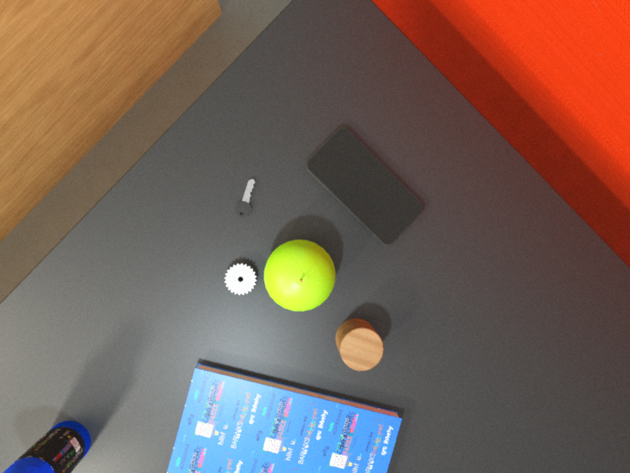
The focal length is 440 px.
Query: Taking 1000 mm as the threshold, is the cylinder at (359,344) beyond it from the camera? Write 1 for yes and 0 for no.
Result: 0
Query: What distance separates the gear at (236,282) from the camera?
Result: roughly 503 mm
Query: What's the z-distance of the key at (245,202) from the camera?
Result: roughly 508 mm
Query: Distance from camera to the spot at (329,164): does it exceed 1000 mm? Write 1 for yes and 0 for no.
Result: 0
